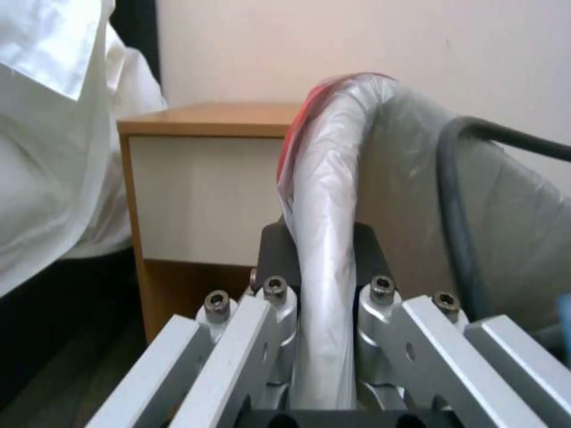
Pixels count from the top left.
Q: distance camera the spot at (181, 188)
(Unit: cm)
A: Approximately 41.8 centimeters
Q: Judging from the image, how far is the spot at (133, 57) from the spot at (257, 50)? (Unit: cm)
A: Approximately 26.3 centimeters
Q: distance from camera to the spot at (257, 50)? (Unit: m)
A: Approximately 0.667 meters
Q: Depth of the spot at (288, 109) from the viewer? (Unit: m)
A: Approximately 0.571 meters
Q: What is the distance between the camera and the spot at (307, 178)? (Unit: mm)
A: Approximately 113 millimeters
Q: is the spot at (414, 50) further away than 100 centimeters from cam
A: No
